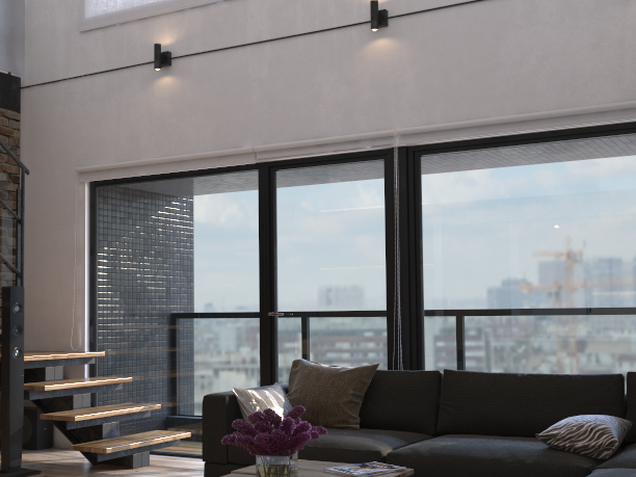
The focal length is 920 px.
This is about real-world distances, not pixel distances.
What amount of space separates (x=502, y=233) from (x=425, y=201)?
1.75ft

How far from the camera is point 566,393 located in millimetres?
4712

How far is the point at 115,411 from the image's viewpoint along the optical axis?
6.13m

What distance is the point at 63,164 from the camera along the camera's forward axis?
7152 millimetres

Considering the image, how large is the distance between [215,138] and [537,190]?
229cm

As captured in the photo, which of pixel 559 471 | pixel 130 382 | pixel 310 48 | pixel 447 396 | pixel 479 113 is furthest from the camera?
pixel 130 382

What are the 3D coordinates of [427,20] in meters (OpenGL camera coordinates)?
(0.68, 1.35, -5.77)

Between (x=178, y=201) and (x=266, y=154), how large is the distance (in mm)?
848

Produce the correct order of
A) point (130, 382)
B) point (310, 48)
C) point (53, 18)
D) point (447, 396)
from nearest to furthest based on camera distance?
1. point (447, 396)
2. point (310, 48)
3. point (130, 382)
4. point (53, 18)

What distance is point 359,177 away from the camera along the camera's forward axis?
19.7ft

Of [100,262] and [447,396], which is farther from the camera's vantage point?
[100,262]

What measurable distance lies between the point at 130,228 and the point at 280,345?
61.2 inches

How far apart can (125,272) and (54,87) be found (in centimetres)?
163

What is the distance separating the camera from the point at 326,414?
5.11 m

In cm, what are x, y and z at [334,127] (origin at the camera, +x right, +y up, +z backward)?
(10, 72, -603)

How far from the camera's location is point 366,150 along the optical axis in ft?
19.5

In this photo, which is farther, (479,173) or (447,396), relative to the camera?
(479,173)

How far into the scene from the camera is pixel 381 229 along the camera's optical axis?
5.91 metres

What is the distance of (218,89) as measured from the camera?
6.49 m

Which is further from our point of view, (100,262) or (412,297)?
(100,262)

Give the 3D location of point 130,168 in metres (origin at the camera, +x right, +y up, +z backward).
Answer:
(-1.39, 0.52, -6.81)

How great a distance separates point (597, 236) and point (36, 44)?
15.2 ft

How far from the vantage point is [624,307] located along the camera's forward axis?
518cm
